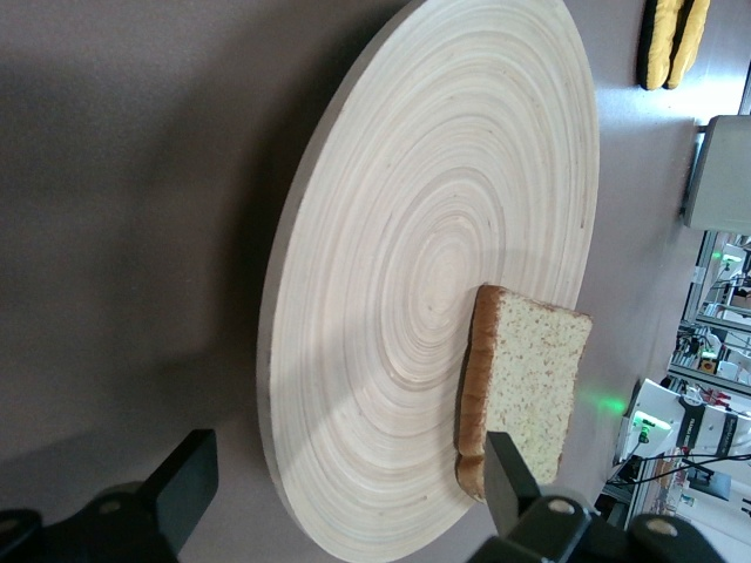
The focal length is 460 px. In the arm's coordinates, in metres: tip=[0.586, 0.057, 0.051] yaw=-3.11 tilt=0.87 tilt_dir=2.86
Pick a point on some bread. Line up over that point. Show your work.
Bread: pixel (528, 343)
Spot straight below the gripper: (307, 432)
Offset right in the image ≈ 0.180 m
Offset up in the image ≈ -0.026 m, ignoring height (the point only appears above the landing spot because of the viewpoint)
Image right, in the arm's axes = (cos(yaw), sin(yaw)) = (cos(-3.11), sin(-3.11)) = (-1.000, -0.032)
Image up, in the arm's axes = (-sin(yaw), cos(yaw)) = (0.032, -1.000)
Move = offset right · image right + offset up · image up = 0.180 · (-1.000, -0.032) + (-0.026) · (0.032, -1.000) = (-0.181, 0.020) m
Goal = tip + move = (0.586, 0.057) + (-0.181, 0.020) = (0.405, 0.077) m
Length of the move = √((-0.181)² + 0.020²) = 0.182 m
Already lined up (within 0.02 m)? 0.182 ≥ 0.02, so no
